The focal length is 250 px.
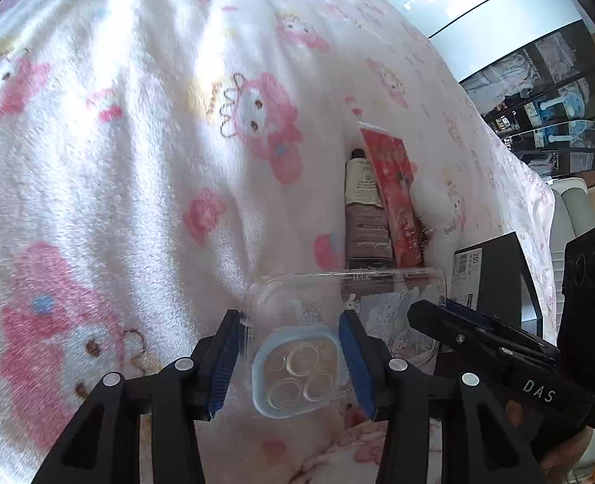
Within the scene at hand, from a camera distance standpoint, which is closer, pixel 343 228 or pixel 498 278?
pixel 343 228

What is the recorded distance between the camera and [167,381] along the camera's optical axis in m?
0.062

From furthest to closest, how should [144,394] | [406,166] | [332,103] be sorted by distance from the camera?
[406,166], [332,103], [144,394]

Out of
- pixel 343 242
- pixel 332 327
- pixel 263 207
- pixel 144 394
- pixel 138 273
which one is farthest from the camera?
pixel 343 242

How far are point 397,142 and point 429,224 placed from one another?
0.320 feet

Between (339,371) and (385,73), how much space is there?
0.399 metres

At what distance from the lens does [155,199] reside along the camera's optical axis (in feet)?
0.367

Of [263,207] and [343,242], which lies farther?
[343,242]

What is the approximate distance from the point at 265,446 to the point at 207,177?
15.8cm

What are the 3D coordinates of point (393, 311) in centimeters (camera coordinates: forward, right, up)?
(14.8, 6.1, -4.3)

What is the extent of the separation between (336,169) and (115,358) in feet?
0.634

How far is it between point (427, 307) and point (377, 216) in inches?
3.67

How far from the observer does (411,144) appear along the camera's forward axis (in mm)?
291

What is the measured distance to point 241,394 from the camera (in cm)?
11.3

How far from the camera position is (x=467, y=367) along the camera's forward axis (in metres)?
0.159

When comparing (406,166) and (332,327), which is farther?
(406,166)

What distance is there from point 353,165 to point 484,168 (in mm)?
637

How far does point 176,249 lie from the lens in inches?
4.50

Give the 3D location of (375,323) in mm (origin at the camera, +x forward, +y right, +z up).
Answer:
(142, 47, -49)

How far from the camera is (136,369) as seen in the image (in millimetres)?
84

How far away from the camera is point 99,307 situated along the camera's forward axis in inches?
3.20

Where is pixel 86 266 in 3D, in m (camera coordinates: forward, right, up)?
(0.082, -0.091, -0.010)

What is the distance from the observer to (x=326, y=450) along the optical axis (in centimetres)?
13.1
